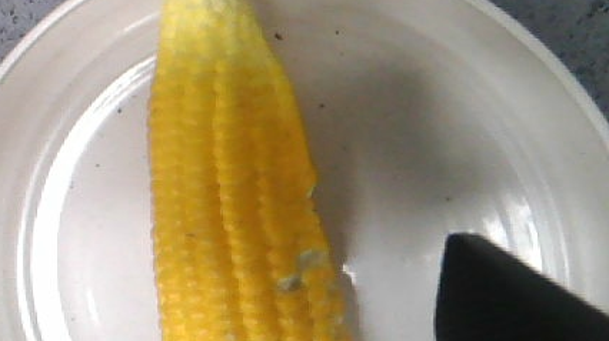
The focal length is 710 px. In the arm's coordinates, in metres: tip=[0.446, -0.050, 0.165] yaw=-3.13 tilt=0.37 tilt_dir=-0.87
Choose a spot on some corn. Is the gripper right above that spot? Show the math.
Corn: at (256, 340)
Where the gripper would land: (250, 220)
Offset right in the image ~ 0.002 m
Offset up in the image ~ -0.028 m
Image right, in the arm's axes = (cos(yaw), sin(yaw)) = (cos(-3.13), sin(-3.13)) = (-1.000, -0.012)
Image up, in the arm's axes = (-sin(yaw), cos(yaw)) = (0.012, -1.000)
Move = offset right * image right + offset up * image up = 0.002 * (-1.000, -0.012) + (-0.028) * (0.012, -1.000) = (-0.002, 0.028) m
Goal = tip + move = (0.446, -0.050) + (-0.002, 0.028) = (0.444, -0.022) m
Distance to move = sqrt((-0.002)**2 + 0.028**2) = 0.028 m
Lined up (within 0.02 m)? 0.028 >= 0.02, so no
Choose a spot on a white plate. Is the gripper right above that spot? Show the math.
White plate: at (446, 123)
Where the gripper would land: (250, 220)
Offset right in the image ~ 0.047 m
Offset up in the image ~ 0.021 m
Image right, in the arm's axes = (cos(yaw), sin(yaw)) = (cos(-3.13), sin(-3.13)) = (-1.000, -0.012)
Image up, in the arm's axes = (-sin(yaw), cos(yaw)) = (0.012, -1.000)
Move = offset right * image right + offset up * image up = 0.047 * (-1.000, -0.012) + 0.021 * (0.012, -1.000) = (-0.047, -0.022) m
Goal = tip + move = (0.446, -0.050) + (-0.047, -0.022) = (0.399, -0.072) m
Distance to move = sqrt((-0.047)**2 + (-0.022)**2) = 0.052 m
Lined up (within 0.02 m)? 0.052 >= 0.02, so no
